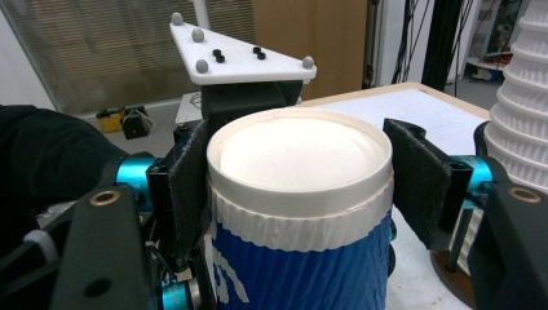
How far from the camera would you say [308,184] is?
0.255ft

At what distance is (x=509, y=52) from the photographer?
2322 millimetres

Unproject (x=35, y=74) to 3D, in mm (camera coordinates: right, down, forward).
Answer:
(-1753, -591, 2049)

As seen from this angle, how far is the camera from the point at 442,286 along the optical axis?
0.239 metres

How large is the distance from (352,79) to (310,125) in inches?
80.66

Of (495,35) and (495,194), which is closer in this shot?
(495,194)

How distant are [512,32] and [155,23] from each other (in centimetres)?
301.4

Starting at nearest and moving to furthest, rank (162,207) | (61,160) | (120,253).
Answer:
(120,253) < (162,207) < (61,160)

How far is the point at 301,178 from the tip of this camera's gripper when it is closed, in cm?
3.3

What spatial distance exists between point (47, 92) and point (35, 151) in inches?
97.00

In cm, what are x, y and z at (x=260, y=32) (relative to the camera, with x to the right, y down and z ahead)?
(-8.7, -78.0, 179.6)

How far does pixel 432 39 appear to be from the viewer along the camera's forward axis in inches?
50.79

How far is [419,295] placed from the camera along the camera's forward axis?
0.235m

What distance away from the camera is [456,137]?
452 mm

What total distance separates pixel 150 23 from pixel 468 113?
2307 millimetres

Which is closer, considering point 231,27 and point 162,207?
point 162,207

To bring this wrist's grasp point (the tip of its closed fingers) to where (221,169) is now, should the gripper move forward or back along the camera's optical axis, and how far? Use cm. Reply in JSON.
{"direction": "back", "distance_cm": 2.9}

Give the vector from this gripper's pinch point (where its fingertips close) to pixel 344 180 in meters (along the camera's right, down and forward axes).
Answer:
(0.011, 0.001, -0.034)

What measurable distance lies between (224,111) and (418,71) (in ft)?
5.521

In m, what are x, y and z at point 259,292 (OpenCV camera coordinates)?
(-0.004, 0.041, 0.083)

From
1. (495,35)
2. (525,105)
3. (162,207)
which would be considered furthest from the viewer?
(495,35)

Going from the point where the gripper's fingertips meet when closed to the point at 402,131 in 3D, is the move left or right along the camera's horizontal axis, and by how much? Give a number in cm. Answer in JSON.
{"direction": "right", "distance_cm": 3.6}

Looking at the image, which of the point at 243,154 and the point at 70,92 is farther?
the point at 70,92

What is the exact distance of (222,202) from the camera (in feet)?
0.265

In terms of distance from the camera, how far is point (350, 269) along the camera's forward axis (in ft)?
0.264

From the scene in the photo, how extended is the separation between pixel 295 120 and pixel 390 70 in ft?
6.973

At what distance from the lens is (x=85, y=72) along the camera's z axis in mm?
2177
